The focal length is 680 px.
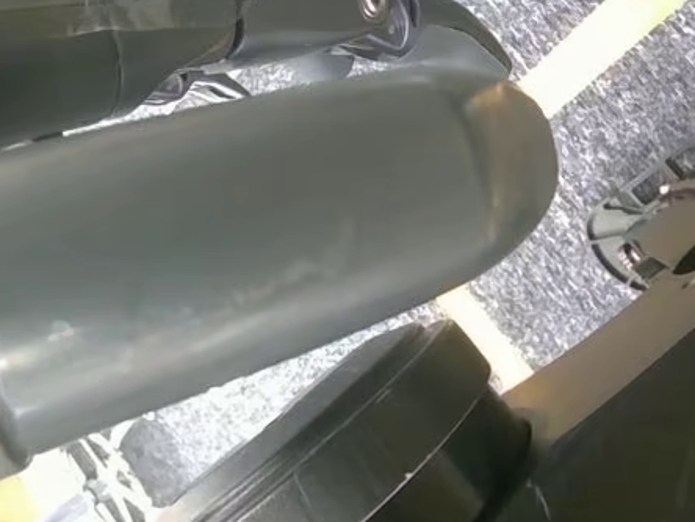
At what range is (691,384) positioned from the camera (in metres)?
0.170

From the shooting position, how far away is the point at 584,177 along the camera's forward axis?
0.649m

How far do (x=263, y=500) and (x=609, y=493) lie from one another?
78 mm

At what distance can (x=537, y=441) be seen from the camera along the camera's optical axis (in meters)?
0.172

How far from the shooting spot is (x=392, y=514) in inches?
5.78

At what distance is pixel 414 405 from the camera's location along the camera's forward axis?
0.517 ft

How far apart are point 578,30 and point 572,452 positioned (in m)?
0.527

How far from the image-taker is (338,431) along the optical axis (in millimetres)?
150

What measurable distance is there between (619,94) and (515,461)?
515 mm

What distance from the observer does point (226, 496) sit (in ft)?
0.504

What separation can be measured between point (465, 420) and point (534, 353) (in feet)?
2.051

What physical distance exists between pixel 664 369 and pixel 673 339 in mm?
13

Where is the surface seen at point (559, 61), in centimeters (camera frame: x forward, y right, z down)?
(62.0, 19.1, -18.0)

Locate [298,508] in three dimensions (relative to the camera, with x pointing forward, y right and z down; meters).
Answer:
(0.144, -0.011, 0.053)

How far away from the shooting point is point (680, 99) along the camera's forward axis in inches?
22.64

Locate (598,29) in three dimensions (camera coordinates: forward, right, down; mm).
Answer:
(590, 216, -200)

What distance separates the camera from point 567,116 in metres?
0.636

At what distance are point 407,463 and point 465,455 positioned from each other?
0.016m
